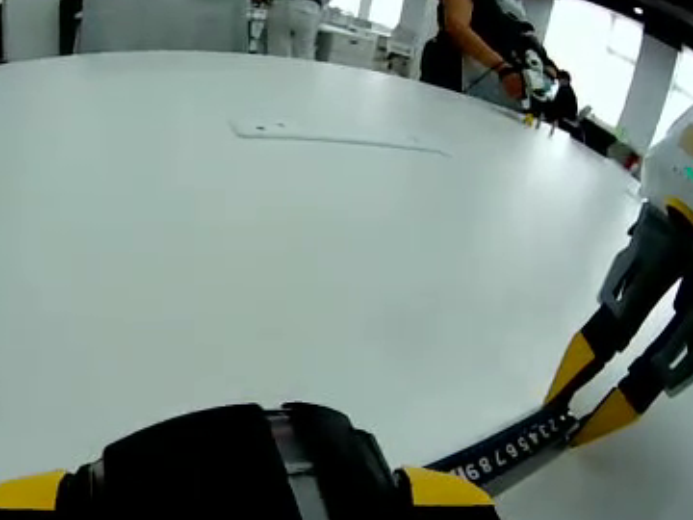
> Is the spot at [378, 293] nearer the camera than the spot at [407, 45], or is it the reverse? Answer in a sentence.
In the comparison between the spot at [378, 293] and the spot at [407, 45], the closer to the camera is the spot at [378, 293].
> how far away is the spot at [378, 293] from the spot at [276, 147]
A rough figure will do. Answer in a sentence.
The distance of the spot at [276, 147] from the spot at [378, 293] is about 10 inches.
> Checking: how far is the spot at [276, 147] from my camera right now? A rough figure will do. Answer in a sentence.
Judging by eye, the spot at [276, 147] is 17 inches from the camera.
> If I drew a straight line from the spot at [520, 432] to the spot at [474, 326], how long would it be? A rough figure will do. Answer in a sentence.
distance from the spot at [520, 432] to the spot at [474, 326] is roughly 4 inches
